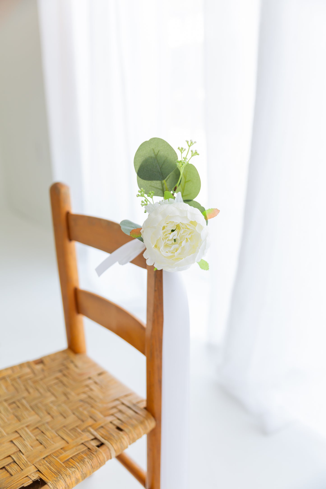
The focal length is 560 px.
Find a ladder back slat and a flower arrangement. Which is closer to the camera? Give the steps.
Ladder back slat: pixel (99, 234), depth ≈ 139.3 cm
Flower arrangement: pixel (172, 212), depth ≈ 103.3 cm
Compare the depths: 103.3 < 139.3
Closer: flower arrangement
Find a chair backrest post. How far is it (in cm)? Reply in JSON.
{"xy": [67, 267], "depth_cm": 153.5}
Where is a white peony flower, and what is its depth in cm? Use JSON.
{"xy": [174, 235], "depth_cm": 104.7}
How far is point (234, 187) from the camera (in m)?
1.929
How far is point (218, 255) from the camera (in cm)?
204.5
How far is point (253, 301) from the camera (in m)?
1.865
